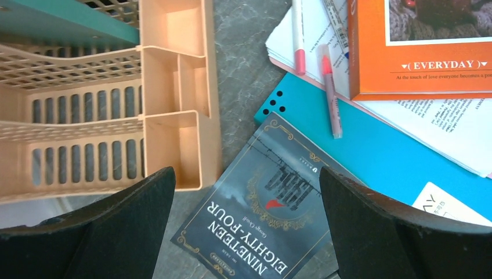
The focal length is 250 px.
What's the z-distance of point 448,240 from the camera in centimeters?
5.3 cm.
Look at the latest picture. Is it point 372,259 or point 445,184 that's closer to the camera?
Point 372,259.
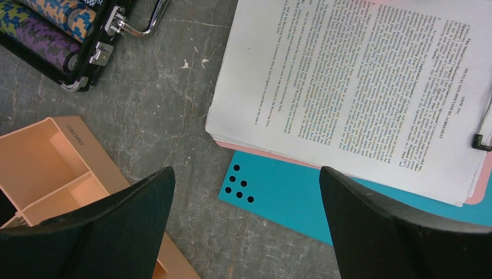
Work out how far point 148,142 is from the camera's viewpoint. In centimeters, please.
33.6 cm.
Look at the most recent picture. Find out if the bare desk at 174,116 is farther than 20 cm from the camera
Yes.
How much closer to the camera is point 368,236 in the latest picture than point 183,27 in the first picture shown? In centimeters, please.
26.0 cm.
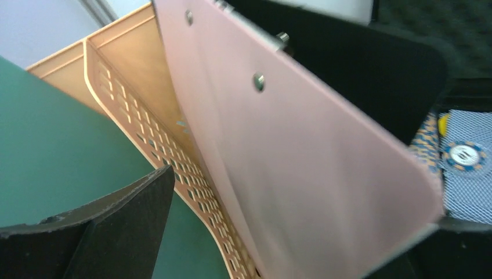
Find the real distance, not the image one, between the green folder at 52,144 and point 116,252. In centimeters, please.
17.8 cm.
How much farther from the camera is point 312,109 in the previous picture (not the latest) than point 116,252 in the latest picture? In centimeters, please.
20.2 cm.
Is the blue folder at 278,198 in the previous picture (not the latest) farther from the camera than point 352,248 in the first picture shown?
Yes.
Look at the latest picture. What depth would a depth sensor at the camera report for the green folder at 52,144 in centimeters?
21.0 cm.
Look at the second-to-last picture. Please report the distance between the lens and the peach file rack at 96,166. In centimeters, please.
31.6 cm.
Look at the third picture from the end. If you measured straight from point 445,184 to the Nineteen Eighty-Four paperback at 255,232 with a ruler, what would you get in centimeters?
22.8 cm.
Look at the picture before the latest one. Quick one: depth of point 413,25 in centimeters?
26.5 cm.
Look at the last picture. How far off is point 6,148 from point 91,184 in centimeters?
6.8 cm.
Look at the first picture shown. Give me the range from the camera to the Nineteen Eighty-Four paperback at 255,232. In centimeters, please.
30.8 cm.
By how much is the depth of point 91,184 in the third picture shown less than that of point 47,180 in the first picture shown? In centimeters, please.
16.0 cm.
